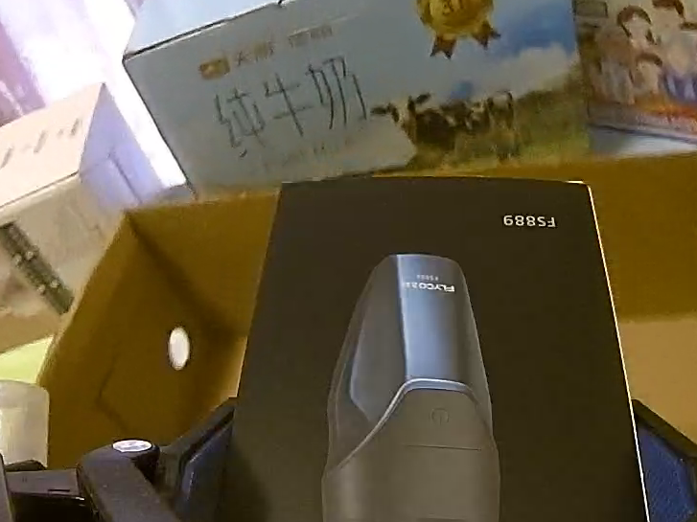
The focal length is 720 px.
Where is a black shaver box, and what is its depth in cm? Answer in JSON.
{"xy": [432, 418], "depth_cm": 11.0}
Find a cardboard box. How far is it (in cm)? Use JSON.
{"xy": [16, 219], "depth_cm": 44.3}
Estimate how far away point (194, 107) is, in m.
0.415
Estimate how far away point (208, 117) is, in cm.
42.1
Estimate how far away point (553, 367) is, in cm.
12.1
